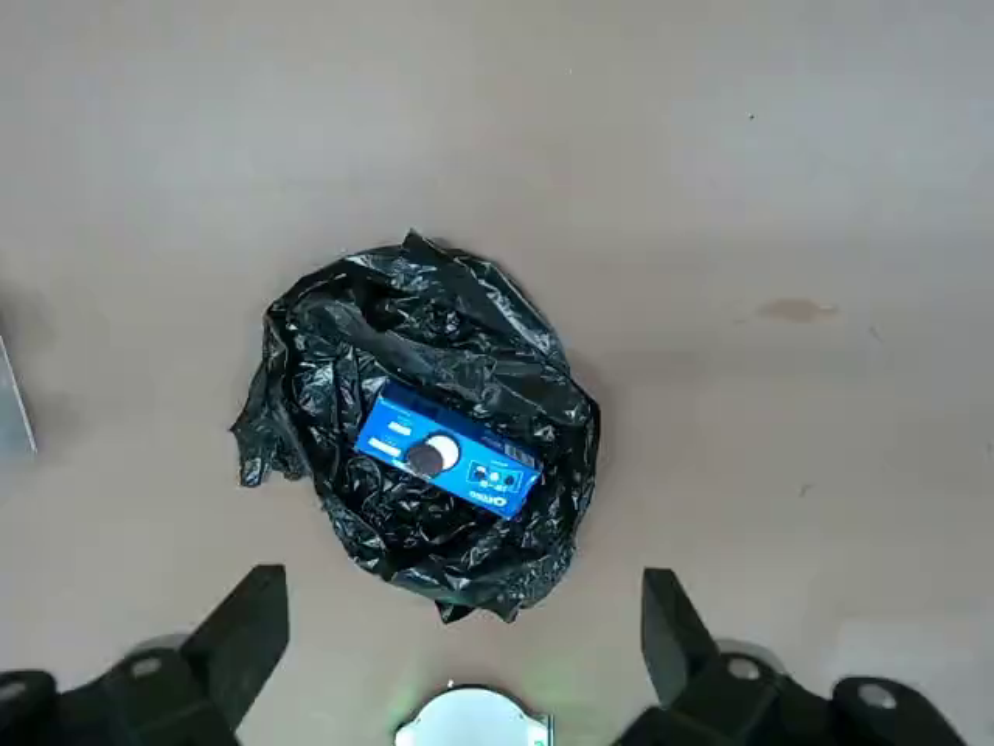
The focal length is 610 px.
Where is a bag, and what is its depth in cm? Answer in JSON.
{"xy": [435, 311], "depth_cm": 52.0}
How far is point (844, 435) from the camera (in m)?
0.648
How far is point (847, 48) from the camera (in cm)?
53.9
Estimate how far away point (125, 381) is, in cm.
61.6
